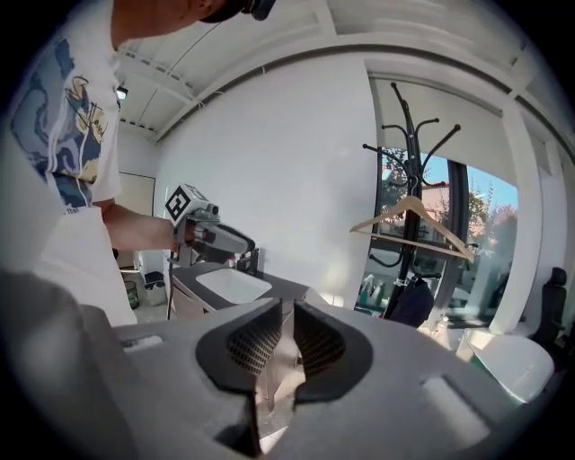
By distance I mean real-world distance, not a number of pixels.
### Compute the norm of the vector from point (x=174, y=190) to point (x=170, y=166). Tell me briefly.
About 2534 millimeters.

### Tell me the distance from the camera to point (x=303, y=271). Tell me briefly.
Estimated at 822 millimeters.

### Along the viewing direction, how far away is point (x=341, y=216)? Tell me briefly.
721 millimeters or so.

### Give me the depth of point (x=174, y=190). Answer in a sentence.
Point (x=174, y=190) sits about 211 millimeters away.

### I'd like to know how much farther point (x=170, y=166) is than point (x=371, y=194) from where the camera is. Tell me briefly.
About 1071 millimeters.

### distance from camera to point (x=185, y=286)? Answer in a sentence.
That's 588 millimeters.

